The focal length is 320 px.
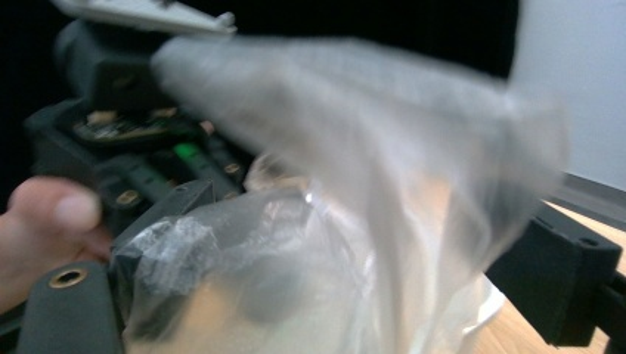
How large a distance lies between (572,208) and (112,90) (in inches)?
75.15

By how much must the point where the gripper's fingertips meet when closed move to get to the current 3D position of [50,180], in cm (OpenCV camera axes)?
(-12.0, -0.5, 2.3)

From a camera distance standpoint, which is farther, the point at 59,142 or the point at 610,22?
the point at 610,22

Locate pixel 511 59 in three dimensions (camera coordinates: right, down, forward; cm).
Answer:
(100.7, -59.1, 161.0)

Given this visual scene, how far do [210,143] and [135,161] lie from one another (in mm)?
38

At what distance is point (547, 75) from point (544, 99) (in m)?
0.111

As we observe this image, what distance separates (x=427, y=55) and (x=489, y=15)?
0.866 ft

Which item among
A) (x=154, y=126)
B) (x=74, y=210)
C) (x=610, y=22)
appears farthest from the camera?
(x=610, y=22)

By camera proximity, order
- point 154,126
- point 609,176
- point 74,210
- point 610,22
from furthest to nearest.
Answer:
point 609,176, point 610,22, point 154,126, point 74,210

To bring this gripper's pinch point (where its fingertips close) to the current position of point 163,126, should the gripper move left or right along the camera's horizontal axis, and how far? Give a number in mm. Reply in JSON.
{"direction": "left", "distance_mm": 79}

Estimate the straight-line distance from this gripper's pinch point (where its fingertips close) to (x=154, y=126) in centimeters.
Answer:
9.3

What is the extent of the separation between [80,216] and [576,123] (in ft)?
6.256

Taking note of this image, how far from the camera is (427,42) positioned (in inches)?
54.41

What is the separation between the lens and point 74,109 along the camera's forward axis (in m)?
0.138

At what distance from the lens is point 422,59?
1.416 m

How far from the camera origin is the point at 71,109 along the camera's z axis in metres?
0.138

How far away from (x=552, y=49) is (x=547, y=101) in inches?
9.32

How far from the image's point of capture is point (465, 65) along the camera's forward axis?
138.0 cm

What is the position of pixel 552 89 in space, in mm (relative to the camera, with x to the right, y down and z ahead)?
(1142, -415, 1510)

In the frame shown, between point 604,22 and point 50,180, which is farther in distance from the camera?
point 604,22

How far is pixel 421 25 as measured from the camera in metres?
1.366

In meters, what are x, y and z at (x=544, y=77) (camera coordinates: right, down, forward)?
(1.110, -0.475, 1.524)

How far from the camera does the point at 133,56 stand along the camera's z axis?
13.2cm

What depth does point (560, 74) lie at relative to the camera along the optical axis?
1471mm

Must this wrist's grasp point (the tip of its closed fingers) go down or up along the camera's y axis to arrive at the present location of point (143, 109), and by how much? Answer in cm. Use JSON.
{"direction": "up", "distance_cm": 3.7}

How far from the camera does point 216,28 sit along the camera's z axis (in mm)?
145

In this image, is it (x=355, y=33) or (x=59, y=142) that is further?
(x=355, y=33)
